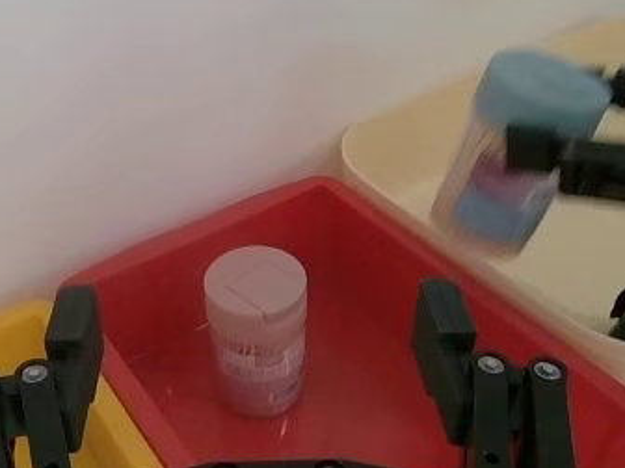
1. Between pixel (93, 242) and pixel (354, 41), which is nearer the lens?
pixel (93, 242)
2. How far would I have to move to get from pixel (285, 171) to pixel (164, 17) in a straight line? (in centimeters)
14.3
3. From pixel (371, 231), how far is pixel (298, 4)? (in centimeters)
13.4
